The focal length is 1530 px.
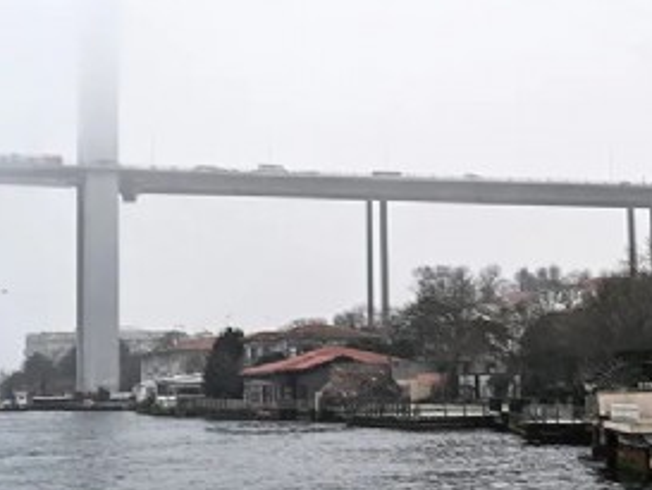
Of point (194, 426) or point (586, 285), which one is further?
point (586, 285)

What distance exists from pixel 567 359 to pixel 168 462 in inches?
1083

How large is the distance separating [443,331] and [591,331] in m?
20.9

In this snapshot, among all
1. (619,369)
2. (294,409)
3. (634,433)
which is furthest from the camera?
(294,409)

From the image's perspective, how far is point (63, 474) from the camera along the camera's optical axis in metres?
31.7

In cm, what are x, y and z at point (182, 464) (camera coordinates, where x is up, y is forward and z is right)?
(-488, 3429, -318)

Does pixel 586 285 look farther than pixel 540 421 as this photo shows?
Yes

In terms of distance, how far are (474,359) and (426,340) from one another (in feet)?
13.8

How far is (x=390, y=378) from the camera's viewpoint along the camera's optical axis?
74232mm

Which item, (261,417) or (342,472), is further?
(261,417)

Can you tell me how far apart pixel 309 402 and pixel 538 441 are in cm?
3463

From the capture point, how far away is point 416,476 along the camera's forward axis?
28482 millimetres

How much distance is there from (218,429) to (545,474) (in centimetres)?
3437

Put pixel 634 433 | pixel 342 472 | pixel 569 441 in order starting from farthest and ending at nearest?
pixel 569 441 → pixel 342 472 → pixel 634 433

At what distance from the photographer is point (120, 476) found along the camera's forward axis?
3053 centimetres

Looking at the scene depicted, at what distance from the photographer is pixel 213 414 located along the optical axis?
79.0 m

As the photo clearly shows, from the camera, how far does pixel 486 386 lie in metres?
72.2

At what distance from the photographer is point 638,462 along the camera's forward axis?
23.8 meters

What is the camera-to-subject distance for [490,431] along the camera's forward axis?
5188cm

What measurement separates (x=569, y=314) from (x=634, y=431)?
3823 cm

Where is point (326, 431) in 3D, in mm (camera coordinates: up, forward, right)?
(-6817, 56394, 4)

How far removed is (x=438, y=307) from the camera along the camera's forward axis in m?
78.5

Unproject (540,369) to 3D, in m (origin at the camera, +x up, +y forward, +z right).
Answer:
(-5.00, 61.82, 8.67)
